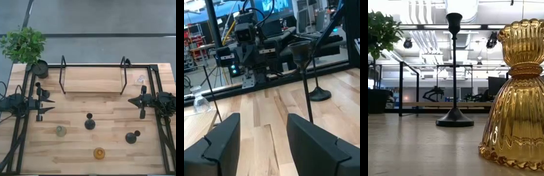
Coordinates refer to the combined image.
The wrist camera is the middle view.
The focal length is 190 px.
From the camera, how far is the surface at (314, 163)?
76 mm.

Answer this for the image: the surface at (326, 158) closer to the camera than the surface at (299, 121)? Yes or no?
Yes.

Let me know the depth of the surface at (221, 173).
61 mm.

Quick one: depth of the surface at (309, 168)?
80 mm.

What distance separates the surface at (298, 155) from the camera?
91 mm.

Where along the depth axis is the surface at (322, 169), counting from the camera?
70 mm.

